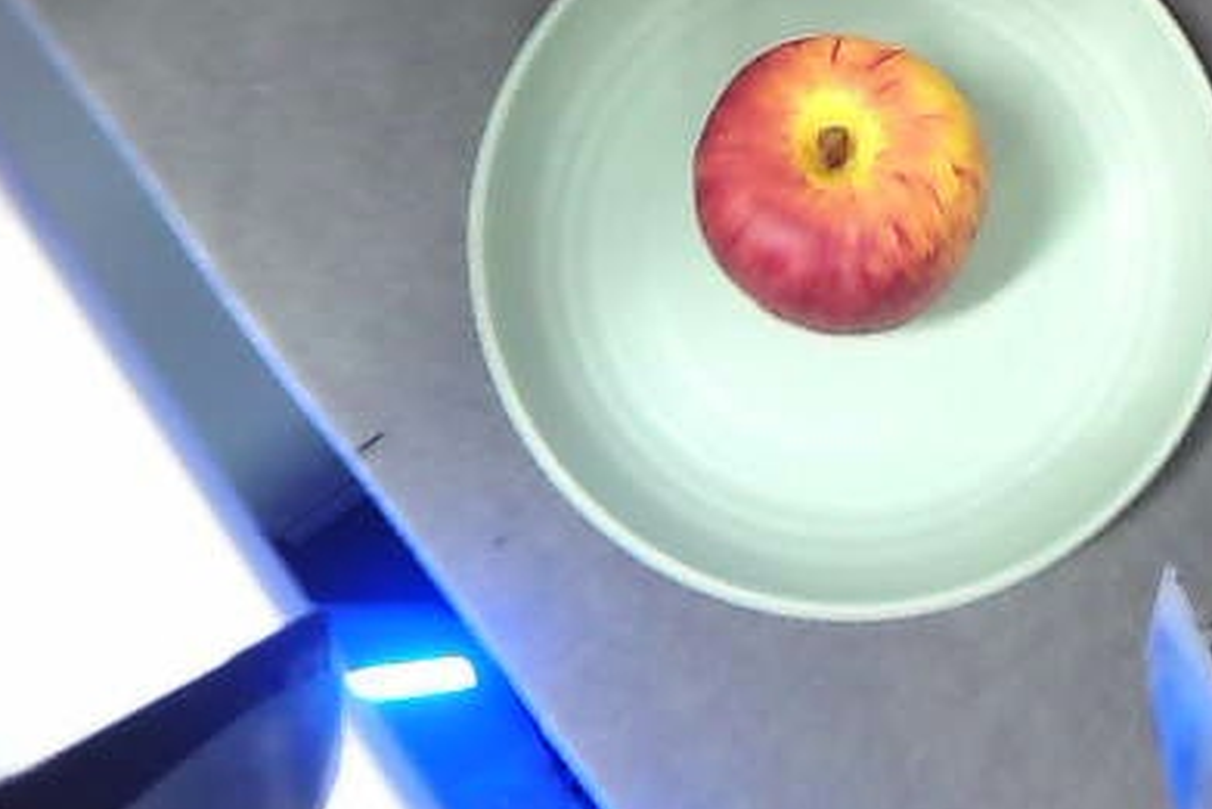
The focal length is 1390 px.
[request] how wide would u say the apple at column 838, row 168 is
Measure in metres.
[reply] about 0.068 metres
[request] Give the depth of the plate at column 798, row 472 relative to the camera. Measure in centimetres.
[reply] about 38.1 centimetres
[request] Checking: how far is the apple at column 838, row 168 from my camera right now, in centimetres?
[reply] about 31.6 centimetres
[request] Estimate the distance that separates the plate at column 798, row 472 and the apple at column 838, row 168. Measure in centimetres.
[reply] about 9.8 centimetres
